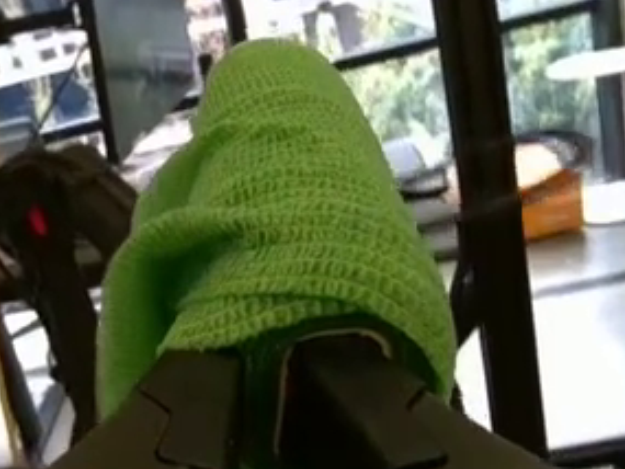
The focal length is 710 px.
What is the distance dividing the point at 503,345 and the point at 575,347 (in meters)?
2.016

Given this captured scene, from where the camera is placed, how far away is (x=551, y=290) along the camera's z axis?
114.07 inches

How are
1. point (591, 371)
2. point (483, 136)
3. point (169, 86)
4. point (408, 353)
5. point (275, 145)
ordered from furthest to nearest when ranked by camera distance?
point (591, 371), point (169, 86), point (483, 136), point (275, 145), point (408, 353)

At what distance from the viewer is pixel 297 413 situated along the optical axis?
92 millimetres

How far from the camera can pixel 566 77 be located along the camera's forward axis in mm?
3414

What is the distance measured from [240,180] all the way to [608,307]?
110.24 inches

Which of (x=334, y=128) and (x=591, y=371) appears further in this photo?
(x=591, y=371)

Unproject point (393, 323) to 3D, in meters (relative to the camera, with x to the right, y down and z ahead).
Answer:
(0.010, 0.011, 0.095)

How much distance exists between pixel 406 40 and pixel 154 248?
3400mm

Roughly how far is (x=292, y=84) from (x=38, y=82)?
3107 mm

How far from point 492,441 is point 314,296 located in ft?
0.104

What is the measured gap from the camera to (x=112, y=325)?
109mm

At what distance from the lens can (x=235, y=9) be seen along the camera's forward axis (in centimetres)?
321.4

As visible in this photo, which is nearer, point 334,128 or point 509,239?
point 334,128

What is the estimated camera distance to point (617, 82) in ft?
11.329

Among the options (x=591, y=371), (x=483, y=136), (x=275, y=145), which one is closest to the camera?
(x=275, y=145)

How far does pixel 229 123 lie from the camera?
126mm

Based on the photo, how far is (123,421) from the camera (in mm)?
67

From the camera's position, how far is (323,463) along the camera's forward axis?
0.284 feet

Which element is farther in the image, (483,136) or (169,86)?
(169,86)

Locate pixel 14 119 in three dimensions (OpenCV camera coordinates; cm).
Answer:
(-132.5, -51.3, 295.9)

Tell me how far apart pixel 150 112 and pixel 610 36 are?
286.5 centimetres

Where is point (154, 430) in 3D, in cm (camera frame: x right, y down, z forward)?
(-1.5, 1.9, 6.6)
